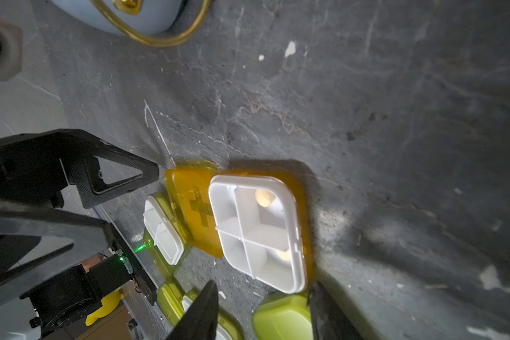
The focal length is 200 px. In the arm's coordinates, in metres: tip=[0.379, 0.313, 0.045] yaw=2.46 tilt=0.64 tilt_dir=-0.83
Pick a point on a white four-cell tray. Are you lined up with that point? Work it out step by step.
White four-cell tray: at (258, 232)
Going straight down, the gripper lands at: (289, 263)
Error right in the image ≈ -0.023 m
Error up in the image ≈ 0.008 m
Image right, in the arm's axes = (cos(yaw), sin(yaw)) = (cos(2.46), sin(2.46)) = (-0.777, 0.630)
Image up, in the arm's axes = (-sin(yaw), cos(yaw)) = (-0.630, -0.777)
Move = error right × image right + error up × image up = -0.023 × (-0.777, 0.630) + 0.008 × (-0.630, -0.777) = (0.013, -0.021) m
Goal = tip + move = (0.379, 0.313) + (0.013, -0.021) = (0.392, 0.292) m
Distance to move = √(0.013² + (-0.021)²) = 0.025 m
Lined up (within 0.02 m)? 0.025 ≥ 0.02, so no
